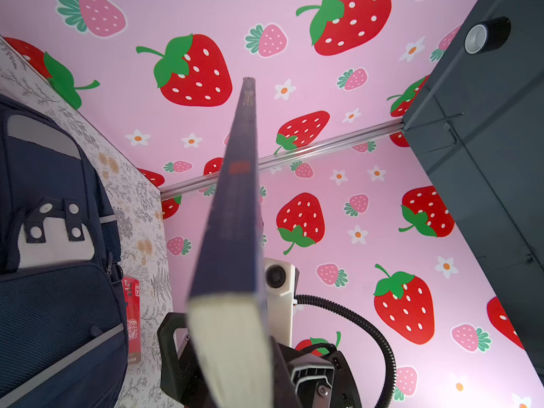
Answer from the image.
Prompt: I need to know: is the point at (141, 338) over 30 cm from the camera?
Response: yes

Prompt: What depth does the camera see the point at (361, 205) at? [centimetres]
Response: 84.4

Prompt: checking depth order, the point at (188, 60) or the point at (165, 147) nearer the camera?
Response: point at (188, 60)

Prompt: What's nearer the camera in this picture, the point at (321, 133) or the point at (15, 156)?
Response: point at (15, 156)

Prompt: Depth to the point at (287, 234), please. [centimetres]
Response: 81.3

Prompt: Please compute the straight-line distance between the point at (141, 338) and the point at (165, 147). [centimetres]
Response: 48.2

